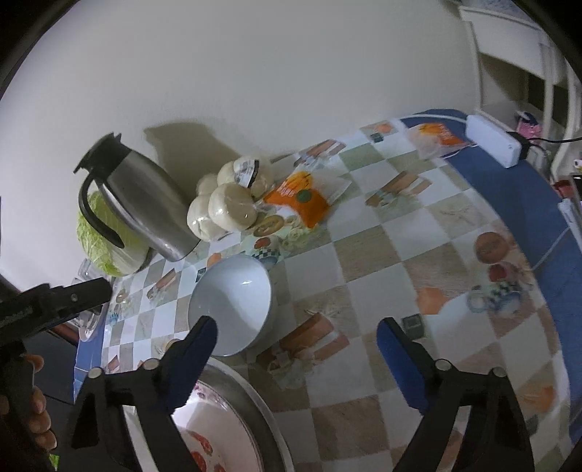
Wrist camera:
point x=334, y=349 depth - 209 mm
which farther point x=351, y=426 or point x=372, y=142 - point x=372, y=142
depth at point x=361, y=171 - 329 mm
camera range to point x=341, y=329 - 217 mm
